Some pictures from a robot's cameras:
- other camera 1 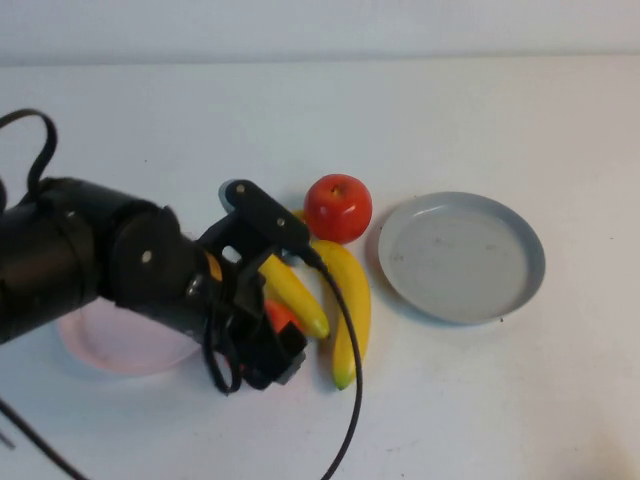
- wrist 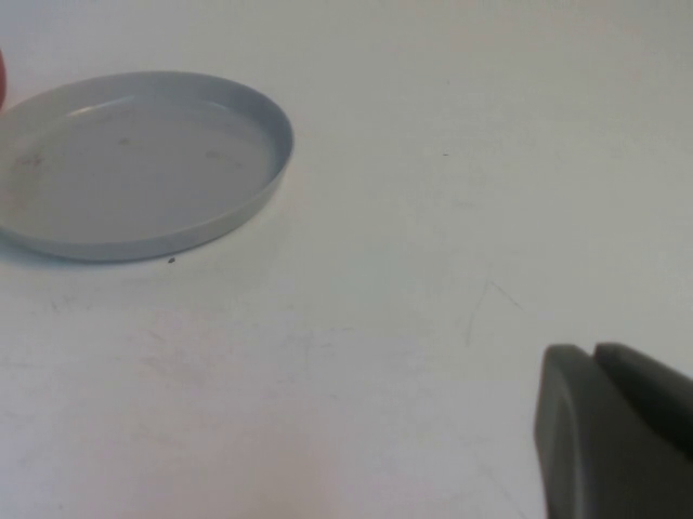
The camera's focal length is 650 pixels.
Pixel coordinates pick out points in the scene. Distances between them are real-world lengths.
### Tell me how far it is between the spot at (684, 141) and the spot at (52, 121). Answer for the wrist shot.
Roughly 42.1 cm.

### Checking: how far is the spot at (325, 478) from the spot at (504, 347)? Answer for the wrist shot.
Around 10.5 cm.

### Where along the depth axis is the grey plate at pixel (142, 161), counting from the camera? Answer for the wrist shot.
That's 40.9 cm.

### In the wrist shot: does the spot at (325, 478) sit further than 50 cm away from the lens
No.

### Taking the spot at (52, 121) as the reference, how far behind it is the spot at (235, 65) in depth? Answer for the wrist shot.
The spot at (235, 65) sits 7.6 cm further back.

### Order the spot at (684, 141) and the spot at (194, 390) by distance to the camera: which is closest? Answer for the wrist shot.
The spot at (194, 390), it seems.

